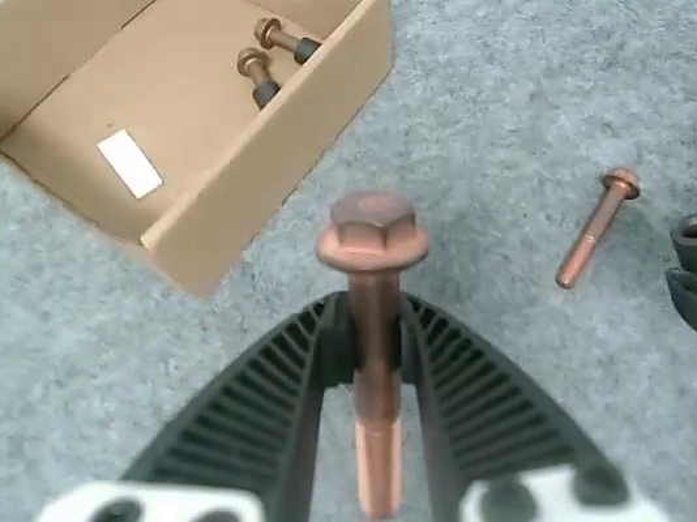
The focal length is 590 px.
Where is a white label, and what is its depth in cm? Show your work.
Pixel: (118, 149)
Opposite edges: (117, 172), (142, 154)
Size in pixels = √((142 - 117)² + (172 - 154)²) = 31 px
Actual size ≈ 1.8 cm
Depth = focal length × actual size / size in pixels = 590 × 1.8 / 31 = 34.3 cm
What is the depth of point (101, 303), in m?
0.316
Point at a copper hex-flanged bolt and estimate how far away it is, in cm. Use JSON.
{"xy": [373, 240], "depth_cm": 11.2}
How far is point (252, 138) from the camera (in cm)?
28.2
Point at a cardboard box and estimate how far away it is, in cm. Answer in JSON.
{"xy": [122, 38], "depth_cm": 40.4}
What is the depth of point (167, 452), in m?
0.082
